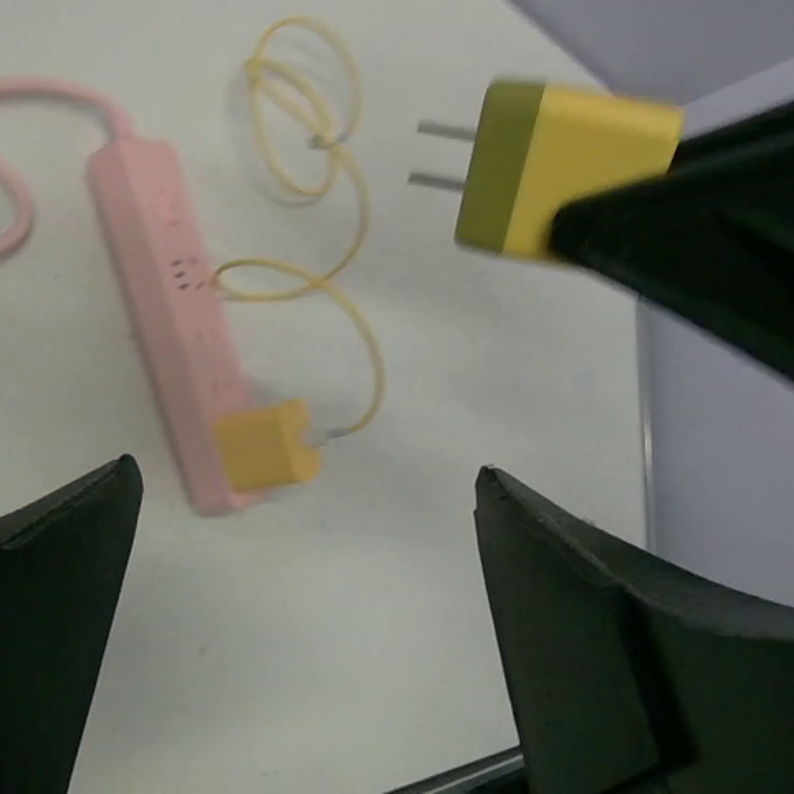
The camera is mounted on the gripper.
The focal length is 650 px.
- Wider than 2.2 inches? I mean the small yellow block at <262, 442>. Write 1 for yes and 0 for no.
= 0
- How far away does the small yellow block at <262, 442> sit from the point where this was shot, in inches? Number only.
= 12.6
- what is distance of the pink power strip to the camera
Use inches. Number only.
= 12.9
